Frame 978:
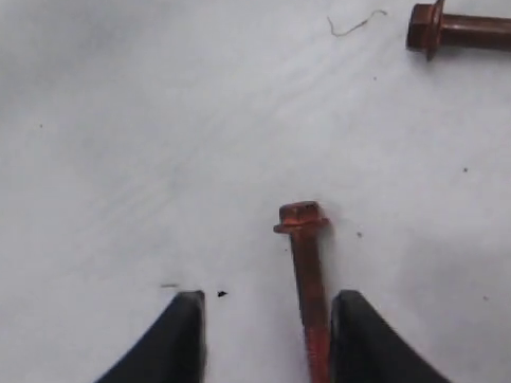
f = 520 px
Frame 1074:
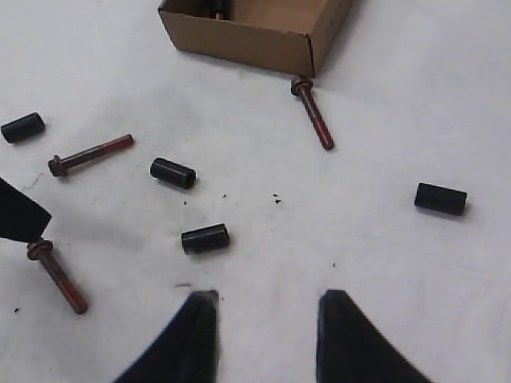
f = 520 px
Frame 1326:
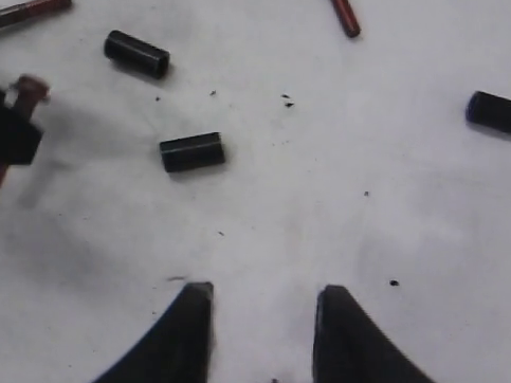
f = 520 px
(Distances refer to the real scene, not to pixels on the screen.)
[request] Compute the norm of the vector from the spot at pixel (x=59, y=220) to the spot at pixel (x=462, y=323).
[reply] About 22.1 centimeters
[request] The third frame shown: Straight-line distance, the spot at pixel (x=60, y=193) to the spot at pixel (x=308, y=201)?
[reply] About 13.7 centimeters
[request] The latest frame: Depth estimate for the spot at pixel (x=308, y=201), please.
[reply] About 29.0 centimeters
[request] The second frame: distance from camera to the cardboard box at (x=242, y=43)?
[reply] About 46.8 centimeters
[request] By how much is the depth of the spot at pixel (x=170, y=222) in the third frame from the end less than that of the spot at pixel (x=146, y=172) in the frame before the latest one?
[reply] 24.1 centimeters
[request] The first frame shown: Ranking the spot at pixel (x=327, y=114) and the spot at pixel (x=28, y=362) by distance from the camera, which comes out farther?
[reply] The spot at pixel (x=28, y=362)
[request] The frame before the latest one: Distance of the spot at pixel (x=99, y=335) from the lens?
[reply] About 38.8 centimeters
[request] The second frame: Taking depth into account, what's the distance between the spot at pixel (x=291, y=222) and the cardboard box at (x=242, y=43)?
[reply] About 17.4 centimeters
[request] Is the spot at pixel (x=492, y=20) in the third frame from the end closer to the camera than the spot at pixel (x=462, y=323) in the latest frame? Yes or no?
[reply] Yes
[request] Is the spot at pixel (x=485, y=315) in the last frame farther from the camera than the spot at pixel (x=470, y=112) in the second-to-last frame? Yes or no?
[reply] No
